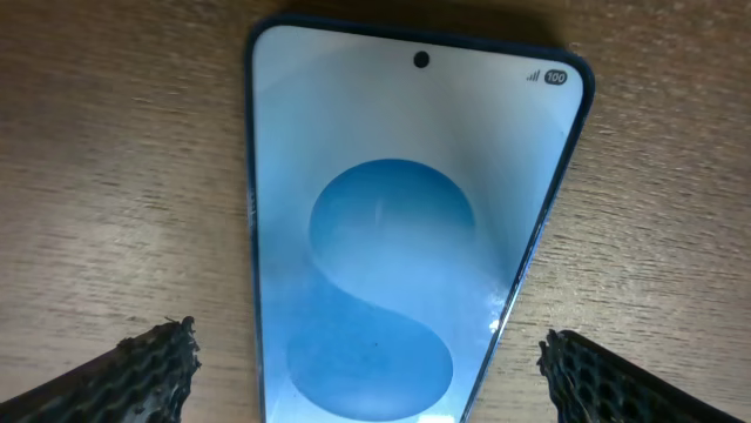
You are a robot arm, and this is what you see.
Query: If the jaws kept going straight ahead, would they pass within 3 cm of the phone at (415,125)?
Result: no
Query: how far forward must the claw go to be level with the phone at (415,125)
[centimetres]
Result: 1.7 cm
